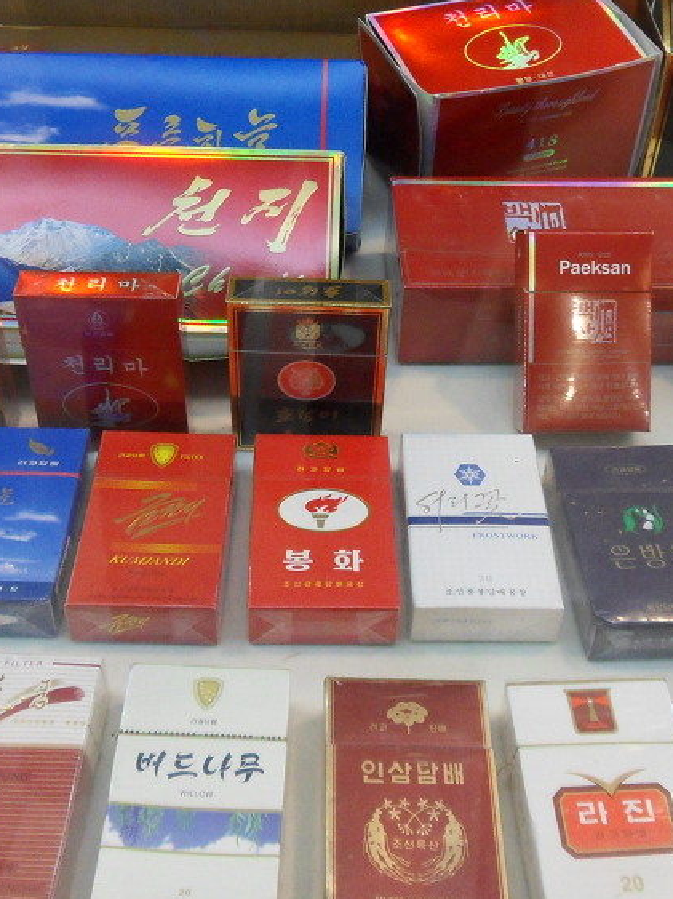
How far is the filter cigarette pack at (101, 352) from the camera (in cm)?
47.6
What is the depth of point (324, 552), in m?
0.446
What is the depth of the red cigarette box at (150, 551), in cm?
45.1
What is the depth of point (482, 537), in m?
0.448
